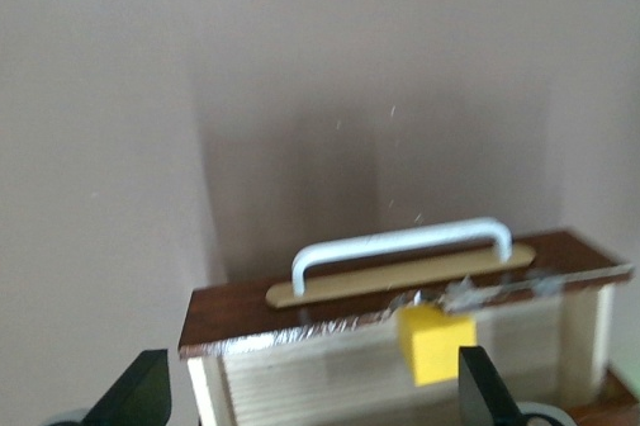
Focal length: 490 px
How far is the fingertip position from the white bar handle? (in mm) 215 millimeters.
L/R offset to the yellow block from the tips? (in mm) Right: 73 millimeters.
Distance from the jaw tips to the yellow block along the approach axis? (in mm) 173 millimeters.
